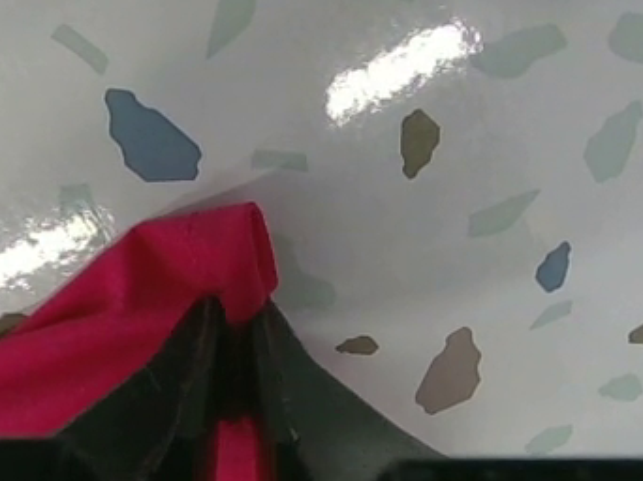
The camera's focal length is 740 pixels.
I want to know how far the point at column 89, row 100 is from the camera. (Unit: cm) 12.8
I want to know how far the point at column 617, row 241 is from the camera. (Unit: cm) 15.5
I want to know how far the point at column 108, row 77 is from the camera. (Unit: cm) 12.7
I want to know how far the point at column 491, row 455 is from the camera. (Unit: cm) 17.7
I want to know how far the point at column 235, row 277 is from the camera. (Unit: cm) 13.9
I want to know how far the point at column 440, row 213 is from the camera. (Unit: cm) 14.7
